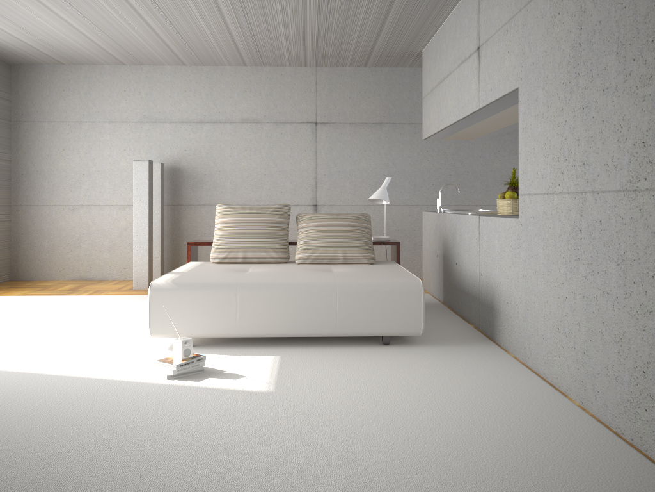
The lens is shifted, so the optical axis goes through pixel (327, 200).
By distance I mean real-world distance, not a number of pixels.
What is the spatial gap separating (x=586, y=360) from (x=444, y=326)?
2.13 metres

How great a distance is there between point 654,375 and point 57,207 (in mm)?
7916

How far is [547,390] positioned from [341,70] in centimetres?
597

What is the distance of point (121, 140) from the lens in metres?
8.29

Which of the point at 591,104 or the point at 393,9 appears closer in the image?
the point at 591,104

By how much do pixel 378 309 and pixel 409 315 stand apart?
0.79ft

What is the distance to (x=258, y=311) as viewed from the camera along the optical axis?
172 inches

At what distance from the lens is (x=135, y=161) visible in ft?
24.1

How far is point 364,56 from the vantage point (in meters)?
7.77

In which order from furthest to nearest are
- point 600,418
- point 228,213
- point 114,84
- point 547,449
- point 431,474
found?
point 114,84 > point 228,213 > point 600,418 > point 547,449 > point 431,474

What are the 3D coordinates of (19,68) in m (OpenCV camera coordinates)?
(-4.49, -1.93, 8.24)

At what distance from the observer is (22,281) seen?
8116mm

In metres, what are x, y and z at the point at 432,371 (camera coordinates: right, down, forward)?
(0.70, 1.14, 3.79)

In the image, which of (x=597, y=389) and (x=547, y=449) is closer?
(x=547, y=449)

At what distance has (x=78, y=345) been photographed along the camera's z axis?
447 centimetres

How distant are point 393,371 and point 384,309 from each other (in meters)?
0.69

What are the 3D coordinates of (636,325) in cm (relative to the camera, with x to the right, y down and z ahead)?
(143, 57, 261)

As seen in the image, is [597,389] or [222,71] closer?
[597,389]

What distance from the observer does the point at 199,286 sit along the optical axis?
4367 millimetres

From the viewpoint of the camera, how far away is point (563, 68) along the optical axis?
3.36 meters

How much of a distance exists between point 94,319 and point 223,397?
9.03 feet

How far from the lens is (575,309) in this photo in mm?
3215

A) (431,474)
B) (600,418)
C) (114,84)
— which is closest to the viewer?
(431,474)
